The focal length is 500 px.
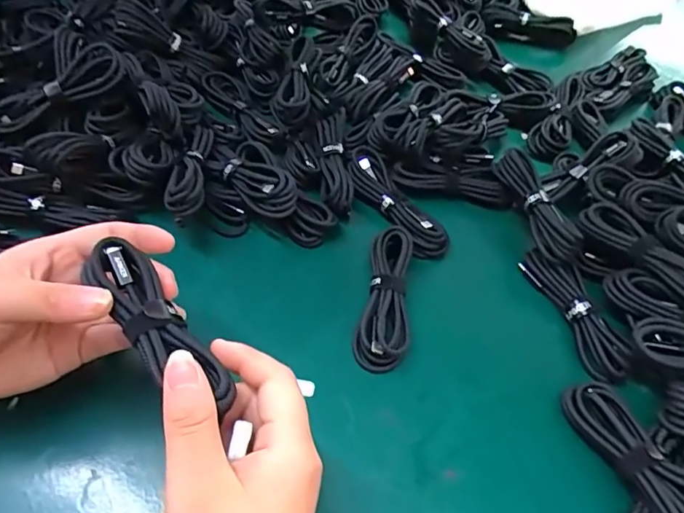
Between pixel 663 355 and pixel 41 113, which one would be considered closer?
pixel 663 355

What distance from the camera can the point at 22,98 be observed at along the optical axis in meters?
0.402

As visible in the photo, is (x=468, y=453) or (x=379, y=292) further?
(x=379, y=292)

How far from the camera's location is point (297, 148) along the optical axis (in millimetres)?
433

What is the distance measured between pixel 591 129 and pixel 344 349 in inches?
13.84

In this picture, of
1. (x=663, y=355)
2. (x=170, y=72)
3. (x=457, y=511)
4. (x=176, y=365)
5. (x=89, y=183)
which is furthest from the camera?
(x=170, y=72)

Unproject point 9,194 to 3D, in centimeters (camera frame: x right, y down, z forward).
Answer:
(-23.9, -4.4, 36.3)

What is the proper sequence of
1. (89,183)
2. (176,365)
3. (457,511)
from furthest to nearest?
(89,183) → (457,511) → (176,365)

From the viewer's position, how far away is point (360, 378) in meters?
0.332

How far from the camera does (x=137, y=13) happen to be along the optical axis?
1.480 ft

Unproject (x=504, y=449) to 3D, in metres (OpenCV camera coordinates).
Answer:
(0.103, 0.122, 0.318)

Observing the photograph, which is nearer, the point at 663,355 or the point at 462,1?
the point at 663,355

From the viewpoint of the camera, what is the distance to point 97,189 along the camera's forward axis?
1.256ft

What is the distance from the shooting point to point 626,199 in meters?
0.388

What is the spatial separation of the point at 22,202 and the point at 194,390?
0.259m

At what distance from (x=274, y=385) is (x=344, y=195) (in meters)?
0.210

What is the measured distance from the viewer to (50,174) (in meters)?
0.361

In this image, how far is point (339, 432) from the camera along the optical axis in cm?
30.8

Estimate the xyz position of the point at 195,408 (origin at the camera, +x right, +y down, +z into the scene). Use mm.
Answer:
(-56, 58, 192)

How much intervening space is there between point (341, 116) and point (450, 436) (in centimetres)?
28.7

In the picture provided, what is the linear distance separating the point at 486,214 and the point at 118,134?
31.7cm

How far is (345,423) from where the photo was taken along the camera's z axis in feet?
1.025

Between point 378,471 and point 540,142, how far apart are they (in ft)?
1.138
